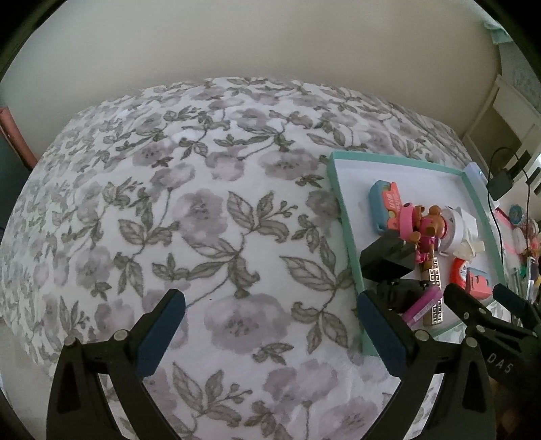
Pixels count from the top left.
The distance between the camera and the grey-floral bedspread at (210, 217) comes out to 22.8 centimetres.
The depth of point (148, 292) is 18.8 centimetres.
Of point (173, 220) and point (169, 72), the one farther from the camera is point (169, 72).
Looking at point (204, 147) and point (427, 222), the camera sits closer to point (427, 222).
